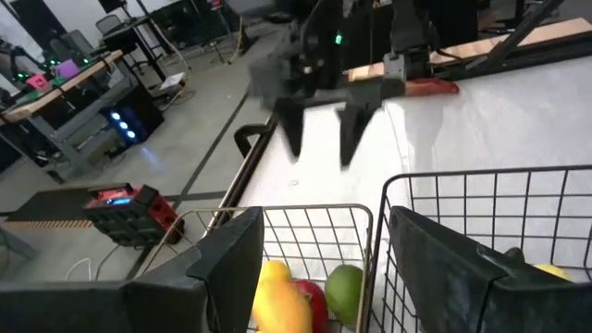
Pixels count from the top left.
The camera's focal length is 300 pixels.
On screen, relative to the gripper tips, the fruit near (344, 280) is lower.
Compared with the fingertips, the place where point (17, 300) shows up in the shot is lower.
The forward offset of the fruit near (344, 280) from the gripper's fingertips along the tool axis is 17.8 centimetres.
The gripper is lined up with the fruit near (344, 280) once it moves 4.1 centimetres to the right and 17.8 centimetres down.
